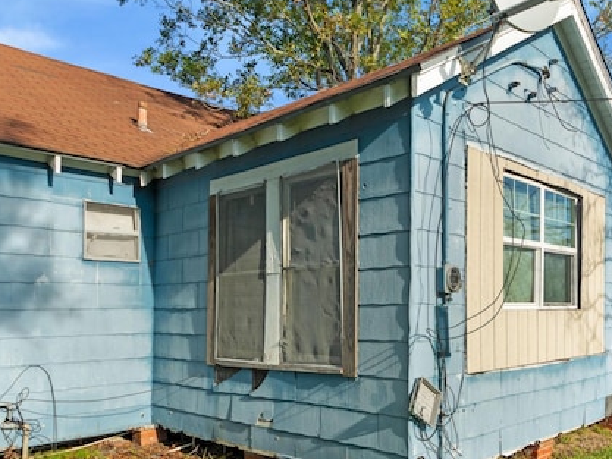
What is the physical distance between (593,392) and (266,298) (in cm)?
392

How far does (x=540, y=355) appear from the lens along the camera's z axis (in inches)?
219

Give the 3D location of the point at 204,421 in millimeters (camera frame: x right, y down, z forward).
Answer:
(-988, 1895, 6155)

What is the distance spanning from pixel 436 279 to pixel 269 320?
165 centimetres

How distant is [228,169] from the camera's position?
6.16 metres

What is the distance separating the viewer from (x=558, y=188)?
6052 mm

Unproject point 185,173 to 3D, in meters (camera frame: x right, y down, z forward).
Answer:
(-1.29, -0.61, 6.75)

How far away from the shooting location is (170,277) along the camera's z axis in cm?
687

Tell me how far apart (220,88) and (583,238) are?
8.03m

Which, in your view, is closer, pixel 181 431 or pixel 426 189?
pixel 426 189

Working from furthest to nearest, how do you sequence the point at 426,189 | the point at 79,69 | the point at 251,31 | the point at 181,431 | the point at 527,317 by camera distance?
the point at 251,31 → the point at 79,69 → the point at 181,431 → the point at 527,317 → the point at 426,189

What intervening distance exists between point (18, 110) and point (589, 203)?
634 cm

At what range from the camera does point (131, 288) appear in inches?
273

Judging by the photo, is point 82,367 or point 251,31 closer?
point 82,367

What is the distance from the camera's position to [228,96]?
12.1 m

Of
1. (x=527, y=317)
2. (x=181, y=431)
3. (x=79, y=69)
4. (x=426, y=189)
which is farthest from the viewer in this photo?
(x=79, y=69)

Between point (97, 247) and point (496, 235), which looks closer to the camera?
point (496, 235)

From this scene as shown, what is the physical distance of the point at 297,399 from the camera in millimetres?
5108

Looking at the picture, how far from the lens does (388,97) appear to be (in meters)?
4.45

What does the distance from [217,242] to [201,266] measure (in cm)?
40

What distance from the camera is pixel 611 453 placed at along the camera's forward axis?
5785 millimetres

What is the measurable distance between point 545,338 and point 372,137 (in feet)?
8.79

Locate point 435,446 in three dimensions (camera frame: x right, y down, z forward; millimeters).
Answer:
(945, 1587, 4404)
